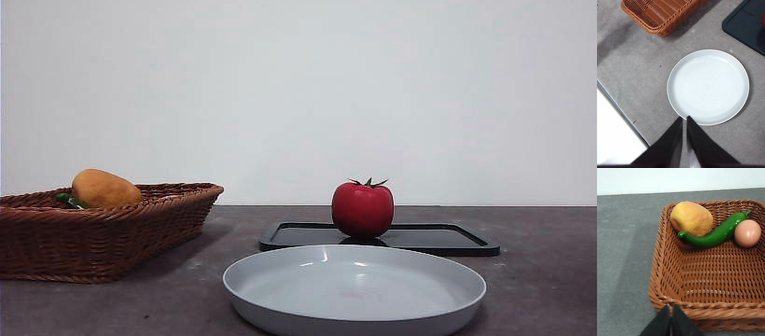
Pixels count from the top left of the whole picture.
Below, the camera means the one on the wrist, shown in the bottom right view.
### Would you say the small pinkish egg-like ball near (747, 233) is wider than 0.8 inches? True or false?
true

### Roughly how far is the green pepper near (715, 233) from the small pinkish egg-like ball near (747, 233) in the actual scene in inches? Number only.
2.0

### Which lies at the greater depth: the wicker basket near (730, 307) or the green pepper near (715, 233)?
green pepper

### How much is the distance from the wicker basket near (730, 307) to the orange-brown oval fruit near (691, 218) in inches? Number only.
7.4

